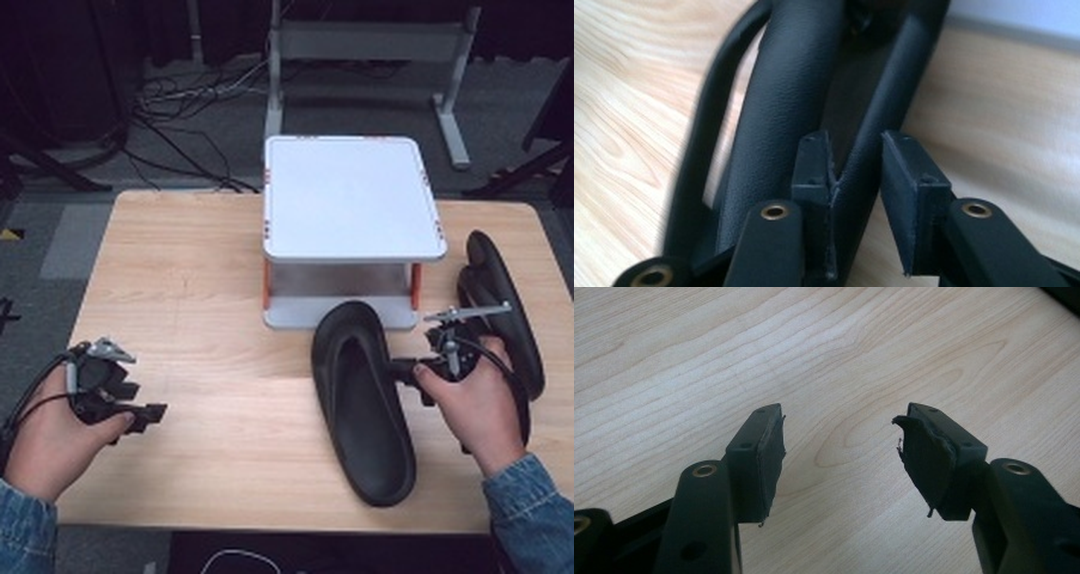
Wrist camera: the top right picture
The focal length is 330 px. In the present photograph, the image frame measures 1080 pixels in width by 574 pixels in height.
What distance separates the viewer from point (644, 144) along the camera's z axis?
23.9 centimetres

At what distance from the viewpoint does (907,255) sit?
0.078 meters

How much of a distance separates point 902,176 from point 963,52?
13.1 centimetres

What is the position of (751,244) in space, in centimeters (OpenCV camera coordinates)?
(-1.4, 1.8, 6.1)

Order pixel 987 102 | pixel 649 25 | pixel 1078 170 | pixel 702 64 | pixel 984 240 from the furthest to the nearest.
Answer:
pixel 649 25 → pixel 702 64 → pixel 987 102 → pixel 1078 170 → pixel 984 240

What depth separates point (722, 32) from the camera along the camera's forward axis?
25.1 centimetres

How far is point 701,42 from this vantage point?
0.837 ft

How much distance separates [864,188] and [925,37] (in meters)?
0.053

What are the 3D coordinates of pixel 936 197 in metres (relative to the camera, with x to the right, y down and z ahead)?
(0.023, 0.011, 0.071)

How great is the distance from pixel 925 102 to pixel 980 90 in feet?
0.092

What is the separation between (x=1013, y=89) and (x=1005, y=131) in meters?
0.024

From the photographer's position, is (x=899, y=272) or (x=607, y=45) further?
(x=607, y=45)

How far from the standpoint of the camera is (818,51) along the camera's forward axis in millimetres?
98

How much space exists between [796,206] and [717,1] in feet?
0.811

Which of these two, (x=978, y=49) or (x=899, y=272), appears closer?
(x=899, y=272)

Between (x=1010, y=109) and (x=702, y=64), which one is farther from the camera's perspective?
(x=702, y=64)

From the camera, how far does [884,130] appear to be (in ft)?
0.329

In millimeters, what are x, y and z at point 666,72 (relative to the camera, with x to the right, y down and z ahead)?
(-126, -56, 257)

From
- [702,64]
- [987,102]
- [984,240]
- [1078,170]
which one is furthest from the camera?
[702,64]

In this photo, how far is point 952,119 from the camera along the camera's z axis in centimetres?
17.1

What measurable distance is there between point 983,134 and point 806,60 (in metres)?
0.109

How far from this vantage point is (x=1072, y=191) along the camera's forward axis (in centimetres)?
14.3

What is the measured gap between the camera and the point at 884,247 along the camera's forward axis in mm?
162
